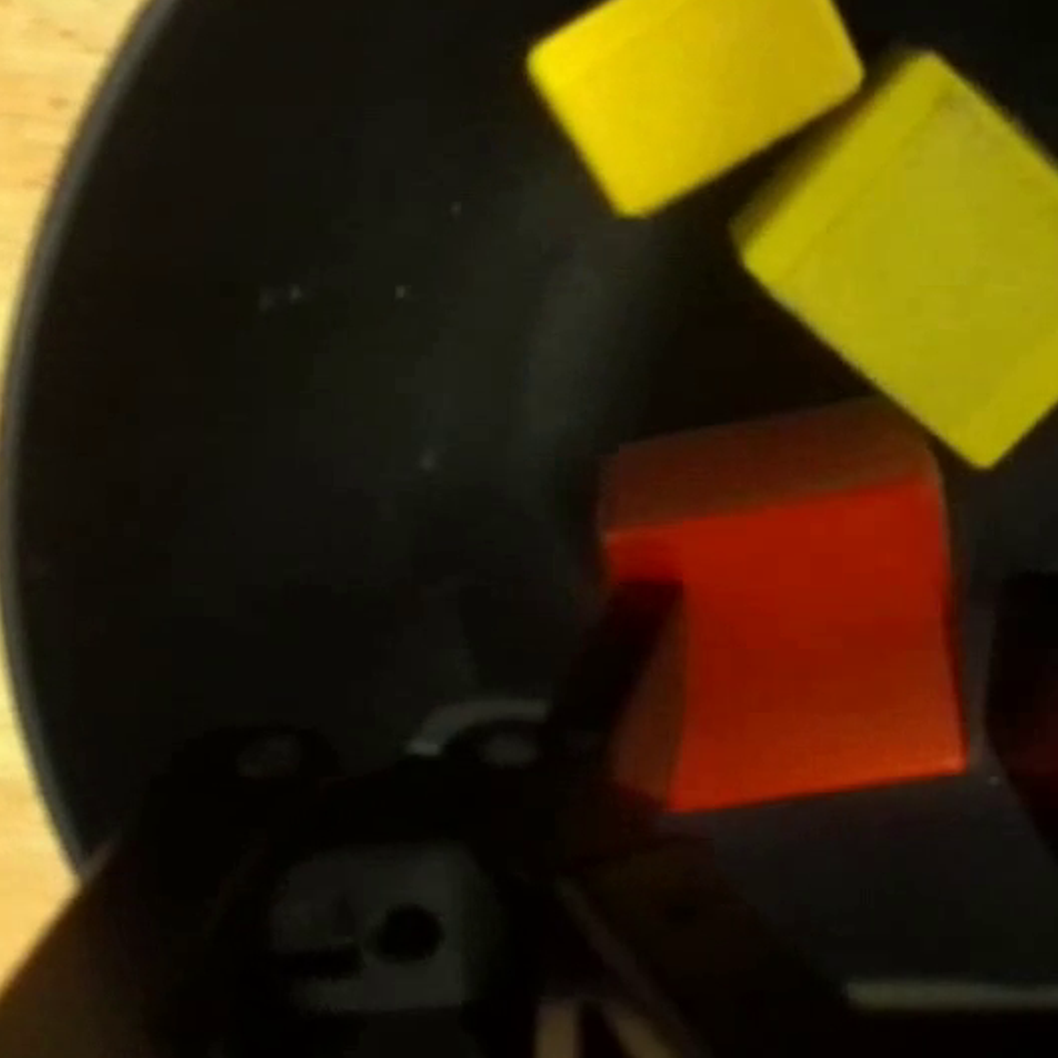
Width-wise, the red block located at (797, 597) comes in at 2.9 cm.
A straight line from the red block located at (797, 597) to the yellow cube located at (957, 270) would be 3.7 cm long.
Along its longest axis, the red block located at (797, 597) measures 4.1 cm.
